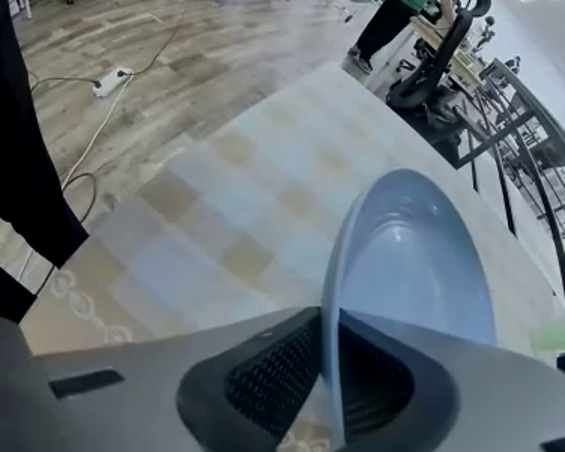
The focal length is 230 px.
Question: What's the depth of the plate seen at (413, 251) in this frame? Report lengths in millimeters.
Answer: approximately 154 mm

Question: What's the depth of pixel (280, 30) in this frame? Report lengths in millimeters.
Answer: approximately 1717 mm

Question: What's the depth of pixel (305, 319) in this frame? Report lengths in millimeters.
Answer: approximately 103 mm

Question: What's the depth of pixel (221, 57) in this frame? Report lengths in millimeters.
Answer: approximately 1315 mm

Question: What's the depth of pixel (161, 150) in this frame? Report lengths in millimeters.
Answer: approximately 957 mm

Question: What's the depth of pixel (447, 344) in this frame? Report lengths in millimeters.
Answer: approximately 67 mm

